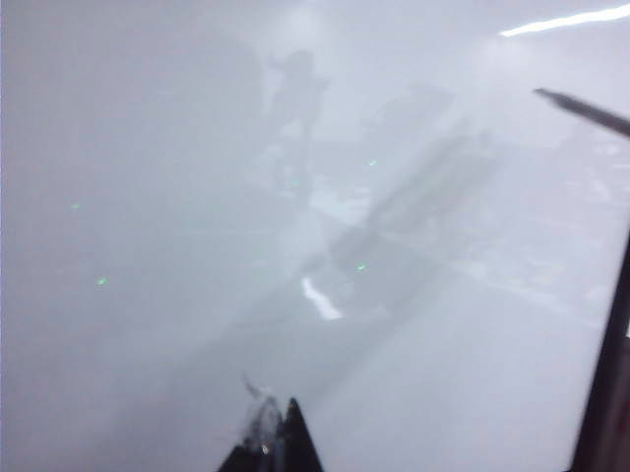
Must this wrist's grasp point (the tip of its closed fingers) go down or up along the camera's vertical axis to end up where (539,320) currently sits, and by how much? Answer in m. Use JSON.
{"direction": "down", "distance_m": 0.074}

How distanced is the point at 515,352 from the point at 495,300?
0.274ft

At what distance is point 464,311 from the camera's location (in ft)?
1.840

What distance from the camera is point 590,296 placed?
2.067 feet

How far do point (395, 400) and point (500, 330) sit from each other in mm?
169

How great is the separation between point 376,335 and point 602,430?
1.505 ft

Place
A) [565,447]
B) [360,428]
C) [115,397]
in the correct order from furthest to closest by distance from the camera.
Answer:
[565,447]
[360,428]
[115,397]

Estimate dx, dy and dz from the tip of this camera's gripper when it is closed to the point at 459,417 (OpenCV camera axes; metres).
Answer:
(0.185, 0.196, 0.487)

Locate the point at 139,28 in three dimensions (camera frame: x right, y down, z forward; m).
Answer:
(-0.169, -0.193, 0.413)

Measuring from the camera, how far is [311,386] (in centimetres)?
49.3

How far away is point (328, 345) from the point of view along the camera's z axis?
1.623 ft

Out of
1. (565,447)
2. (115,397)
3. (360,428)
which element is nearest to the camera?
(115,397)

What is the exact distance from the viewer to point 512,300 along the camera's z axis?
58.7 cm

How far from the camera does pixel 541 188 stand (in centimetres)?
57.4

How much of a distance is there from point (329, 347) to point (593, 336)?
409 mm

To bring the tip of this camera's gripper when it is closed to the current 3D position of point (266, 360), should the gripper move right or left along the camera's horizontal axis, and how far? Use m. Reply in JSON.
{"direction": "left", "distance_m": 0.051}

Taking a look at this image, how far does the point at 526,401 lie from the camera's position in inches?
24.38

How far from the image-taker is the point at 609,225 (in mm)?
619

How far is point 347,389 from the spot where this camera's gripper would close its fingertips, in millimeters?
440

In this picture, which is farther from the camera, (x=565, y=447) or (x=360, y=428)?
(x=565, y=447)

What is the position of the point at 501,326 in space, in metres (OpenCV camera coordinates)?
(0.233, 0.117, 0.586)

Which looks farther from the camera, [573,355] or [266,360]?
[573,355]

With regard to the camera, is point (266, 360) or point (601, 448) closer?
point (266, 360)

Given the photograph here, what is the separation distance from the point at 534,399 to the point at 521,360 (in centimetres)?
6.8

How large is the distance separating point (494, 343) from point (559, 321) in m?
0.111

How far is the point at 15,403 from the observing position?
401 mm

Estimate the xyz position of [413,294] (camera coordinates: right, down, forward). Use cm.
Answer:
(10.7, 6.8, 52.9)
